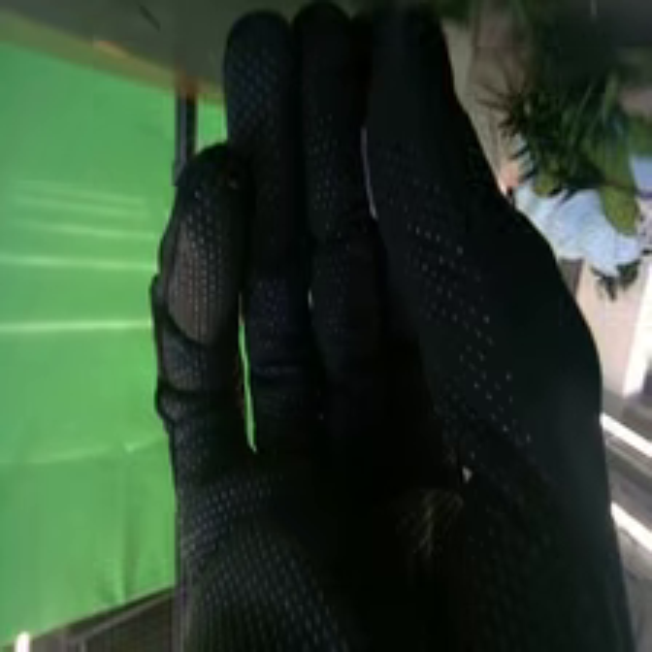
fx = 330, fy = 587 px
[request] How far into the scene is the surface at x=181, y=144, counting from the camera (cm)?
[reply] 36.4
